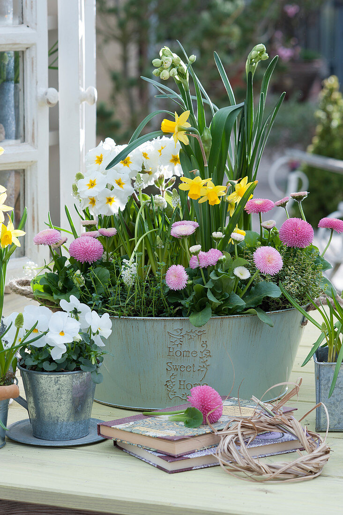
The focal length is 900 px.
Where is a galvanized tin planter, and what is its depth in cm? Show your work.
Location: (196, 358)
Endpoints: (101, 371), (298, 344)
Size in the image = √((298 - 101)² + (371 - 344)²) = 199 px
Real size ≈ 25.5 cm
Distance = focal length × real size / size in the image = 900 × 25.5 / 199 = 115.3 cm
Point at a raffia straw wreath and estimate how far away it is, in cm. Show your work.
Location: (267, 423)
Endpoints: (218, 446), (326, 445)
Size in the image = √((326 - 218)² + (446 - 445)²) = 108 px
Real size ≈ 12.1 cm
Distance = focal length × real size / size in the image = 900 × 12.1 / 108 = 100.8 cm
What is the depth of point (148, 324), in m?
1.140
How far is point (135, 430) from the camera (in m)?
1.034
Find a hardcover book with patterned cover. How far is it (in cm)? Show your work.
Location: (173, 429)
Endpoints: (99, 434), (291, 409)
Size in the image = √((291 - 99)² + (434 - 409)²) = 194 px
Real size ≈ 22.1 cm
Distance = focal length × real size / size in the image = 900 × 22.1 / 194 = 102.5 cm
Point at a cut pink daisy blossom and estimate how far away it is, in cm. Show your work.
Location: (206, 402)
Endpoints: (195, 386), (218, 420)
Size in the image = √((218 - 195)² + (420 - 386)²) = 41 px
Real size ≈ 4.7 cm
Distance = focal length × real size / size in the image = 900 × 4.7 / 41 = 103.2 cm
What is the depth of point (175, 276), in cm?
111.9
